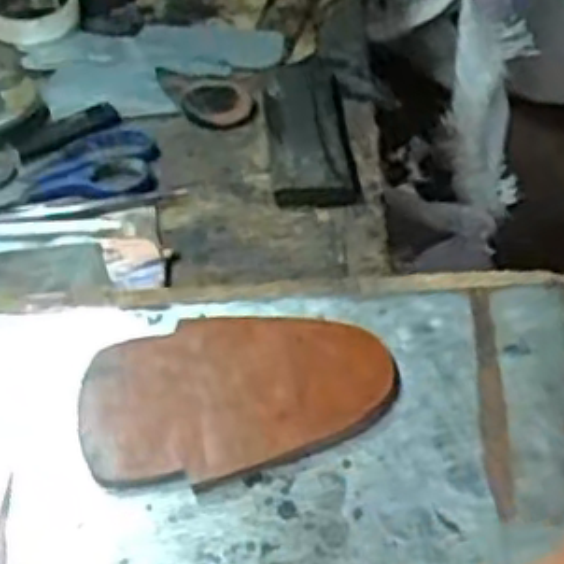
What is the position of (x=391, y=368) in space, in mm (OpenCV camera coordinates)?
(55, 44, 552)

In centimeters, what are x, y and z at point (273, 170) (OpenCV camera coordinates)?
(-0.6, -7.4, 72.2)

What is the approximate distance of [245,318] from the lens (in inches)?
23.00

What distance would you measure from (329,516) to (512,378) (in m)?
0.118

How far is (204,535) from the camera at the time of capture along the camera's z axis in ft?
1.656

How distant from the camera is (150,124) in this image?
786 millimetres

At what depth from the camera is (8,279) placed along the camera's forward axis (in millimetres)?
661

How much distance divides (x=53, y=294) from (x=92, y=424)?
4.88 inches

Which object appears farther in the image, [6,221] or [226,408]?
[6,221]

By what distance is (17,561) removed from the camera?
501 mm

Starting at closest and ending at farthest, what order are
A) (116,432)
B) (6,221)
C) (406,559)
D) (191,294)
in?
1. (406,559)
2. (116,432)
3. (191,294)
4. (6,221)

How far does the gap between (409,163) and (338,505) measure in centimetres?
71.4

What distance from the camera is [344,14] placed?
94.0 centimetres

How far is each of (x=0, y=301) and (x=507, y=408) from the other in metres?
0.292

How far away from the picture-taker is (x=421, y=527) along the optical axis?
0.496 meters

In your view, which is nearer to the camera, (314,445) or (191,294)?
(314,445)

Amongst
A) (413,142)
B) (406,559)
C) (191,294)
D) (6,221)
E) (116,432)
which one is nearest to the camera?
(406,559)

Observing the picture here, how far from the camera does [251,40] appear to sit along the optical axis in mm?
902

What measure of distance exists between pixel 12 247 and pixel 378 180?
0.247m

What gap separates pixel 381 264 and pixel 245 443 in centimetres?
19.0

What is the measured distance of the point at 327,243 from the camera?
0.685 metres

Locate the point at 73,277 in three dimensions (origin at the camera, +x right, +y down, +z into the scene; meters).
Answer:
(-0.125, -0.003, 0.657)

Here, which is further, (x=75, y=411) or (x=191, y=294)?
(x=191, y=294)
